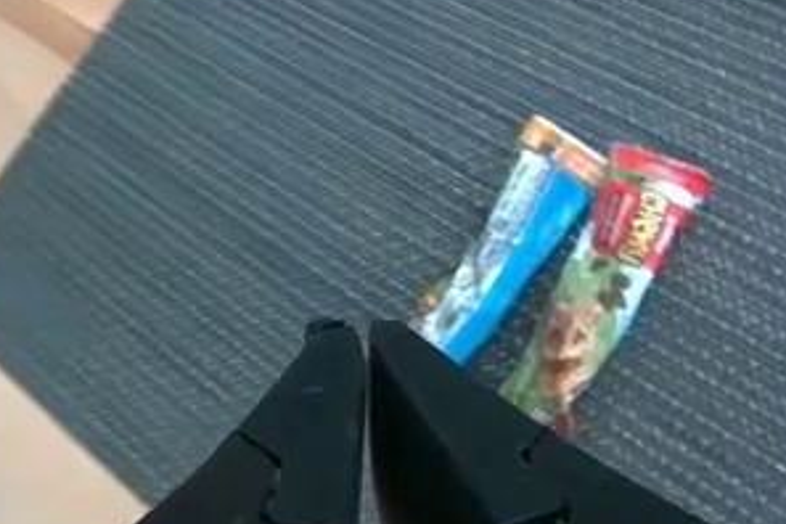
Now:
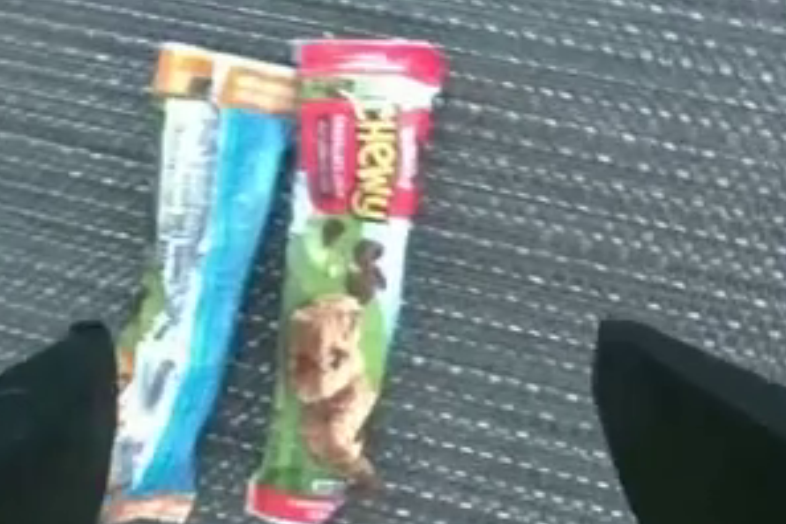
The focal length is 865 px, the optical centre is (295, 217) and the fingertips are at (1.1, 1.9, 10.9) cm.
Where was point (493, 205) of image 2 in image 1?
[713, 289]
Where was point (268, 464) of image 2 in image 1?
[510, 384]
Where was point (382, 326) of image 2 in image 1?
[613, 331]
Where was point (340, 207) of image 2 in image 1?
[609, 251]
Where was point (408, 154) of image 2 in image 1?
[667, 232]
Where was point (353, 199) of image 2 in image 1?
[620, 248]
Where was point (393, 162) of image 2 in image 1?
[655, 233]
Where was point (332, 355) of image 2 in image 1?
[575, 334]
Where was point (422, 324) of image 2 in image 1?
[637, 349]
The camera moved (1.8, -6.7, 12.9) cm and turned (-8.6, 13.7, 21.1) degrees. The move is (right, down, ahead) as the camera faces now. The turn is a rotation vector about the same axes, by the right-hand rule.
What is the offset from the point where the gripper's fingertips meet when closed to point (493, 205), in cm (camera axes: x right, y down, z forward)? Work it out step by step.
Match in image 1: (713, 289)
Lens distortion: small
With the camera's turn undone = (713, 289) rotated by (8.6, -13.7, -21.1) degrees = (462, 52)
Disparity in y = 52 - 205 = -153 px
Pixels from centre = 52 - 217 = -165 px
Depth = (focal length * move down - pixels from centre * move ahead) / disparity = (865 * (-6.7) - (-165) * 12.9) / (-153) = (-5795.5 - (-2128.5)) / (-153) = -3667 / (-153) = 24.0 cm
Right of the camera = (x - centre x) * depth / focal length = (493 - 295) * 24.0 / 865 = 5.5 cm
Down from the camera = (y - centre y) * depth / focal length = (205 - 217) * 24.0 / 865 = -0.3 cm
Offset = (right, down, depth) - fingertips = (5.5, -0.3, 24.0) - (1.1, 1.9, 10.9) = (4.4, -2.2, 13.1) cm
Between the fingers? no
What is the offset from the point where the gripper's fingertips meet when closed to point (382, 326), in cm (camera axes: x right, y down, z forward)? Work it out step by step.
Match in image 1: (613, 331)
Lens distortion: small
With the camera's turn undone = (613, 331) rotated by (8.6, -13.7, -21.1) degrees = (393, 122)
Disparity in y = 122 - 326 = -204 px
Pixels from centre = 122 - 217 = -95 px
Depth = (focal length * move down - pixels from centre * move ahead) / disparity = (865 * (-6.7) - (-95) * 12.9) / (-204) = (-5795.5 - (-1225.5)) / (-204) = -4570 / (-204) = 22.4 cm
Right of the camera = (x - centre x) * depth / focal length = (382 - 295) * 22.4 / 865 = 2.3 cm
Down from the camera = (y - centre y) * depth / focal length = (326 - 217) * 22.4 / 865 = 2.8 cm
Offset = (right, down, depth) - fingertips = (2.3, 2.8, 22.4) - (1.1, 1.9, 10.9) = (1.2, 0.9, 11.5) cm
Between the fingers? no
